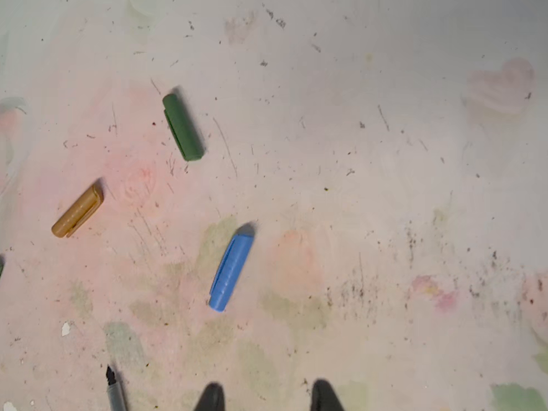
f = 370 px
[request] Please tell me the depth of the point at (318,3) as seen from the camera.
[reply] 28.1 centimetres
[request] If I'm looking through this camera, how far away is the point at (229,313)?
[reply] 29.0 centimetres
[request] From the camera, how far is the point at (314,403)?
[reply] 8.9 centimetres
[request] How far away does the point at (302,390) sit from the point where this was shot?
[reply] 27.0 centimetres
